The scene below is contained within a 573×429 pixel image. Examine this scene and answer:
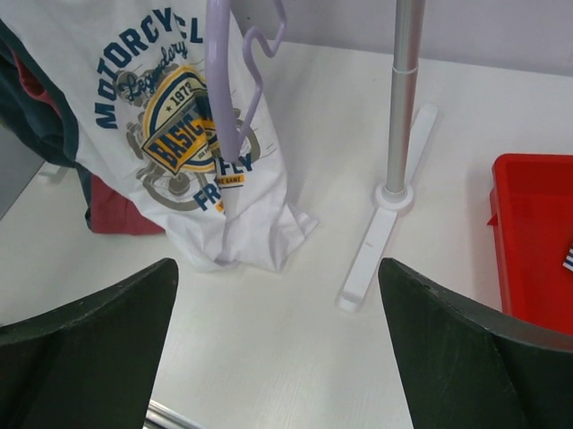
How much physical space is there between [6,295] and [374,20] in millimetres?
808

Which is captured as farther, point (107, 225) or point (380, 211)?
point (107, 225)

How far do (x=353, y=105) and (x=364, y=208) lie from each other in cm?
21.8

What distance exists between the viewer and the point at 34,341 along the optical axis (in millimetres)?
64

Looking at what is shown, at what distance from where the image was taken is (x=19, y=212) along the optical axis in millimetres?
655

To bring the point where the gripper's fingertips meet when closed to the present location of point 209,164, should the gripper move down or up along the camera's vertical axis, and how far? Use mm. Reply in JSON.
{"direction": "up", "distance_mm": 92}

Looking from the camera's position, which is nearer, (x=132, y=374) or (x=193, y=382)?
(x=132, y=374)

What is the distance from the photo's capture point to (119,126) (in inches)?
16.06

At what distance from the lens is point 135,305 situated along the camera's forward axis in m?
0.105

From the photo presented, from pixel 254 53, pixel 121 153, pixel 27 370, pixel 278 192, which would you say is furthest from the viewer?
pixel 254 53

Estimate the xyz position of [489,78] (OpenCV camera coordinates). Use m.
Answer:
(0.365, -0.251, 0.624)

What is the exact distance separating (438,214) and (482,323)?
18.80 inches

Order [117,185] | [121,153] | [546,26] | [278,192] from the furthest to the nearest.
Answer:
[546,26] > [278,192] > [117,185] > [121,153]

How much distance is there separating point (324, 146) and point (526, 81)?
372 mm

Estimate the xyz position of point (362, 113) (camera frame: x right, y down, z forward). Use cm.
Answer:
(13.7, -18.9, 63.3)

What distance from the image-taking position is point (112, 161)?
0.425 m

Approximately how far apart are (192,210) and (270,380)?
0.250 m

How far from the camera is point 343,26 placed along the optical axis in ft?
2.244

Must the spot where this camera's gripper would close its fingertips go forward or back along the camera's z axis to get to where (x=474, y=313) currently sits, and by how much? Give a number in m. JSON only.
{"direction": "back", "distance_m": 0.059}

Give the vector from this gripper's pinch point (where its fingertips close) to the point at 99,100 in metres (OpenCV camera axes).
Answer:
(-0.202, -0.149, 0.234)

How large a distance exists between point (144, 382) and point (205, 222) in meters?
0.386

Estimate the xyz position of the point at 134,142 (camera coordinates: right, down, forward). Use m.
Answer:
(-0.185, -0.092, 0.426)

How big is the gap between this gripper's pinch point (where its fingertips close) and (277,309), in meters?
0.364

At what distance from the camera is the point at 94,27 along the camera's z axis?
358mm

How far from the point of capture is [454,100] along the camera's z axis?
2.014 feet

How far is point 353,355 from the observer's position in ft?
1.488
